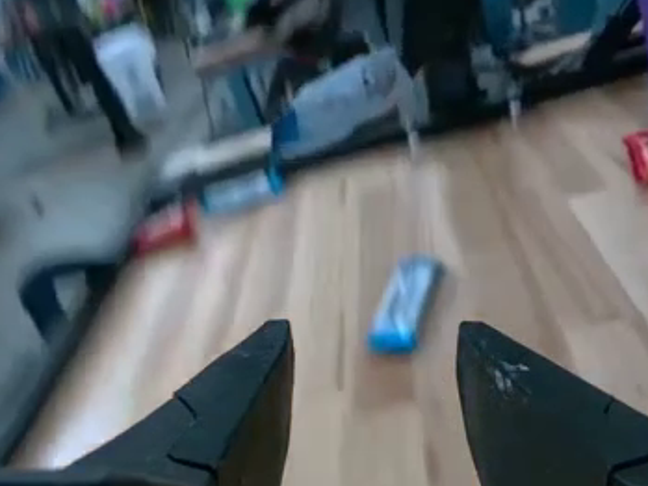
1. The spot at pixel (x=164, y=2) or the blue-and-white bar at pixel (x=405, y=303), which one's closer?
the blue-and-white bar at pixel (x=405, y=303)
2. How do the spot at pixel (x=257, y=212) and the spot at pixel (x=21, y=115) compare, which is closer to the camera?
the spot at pixel (x=257, y=212)
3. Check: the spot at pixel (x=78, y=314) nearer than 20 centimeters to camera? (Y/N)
N
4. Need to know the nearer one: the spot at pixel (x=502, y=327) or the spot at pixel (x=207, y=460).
the spot at pixel (x=207, y=460)
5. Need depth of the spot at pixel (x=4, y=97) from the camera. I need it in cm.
486.5 centimeters
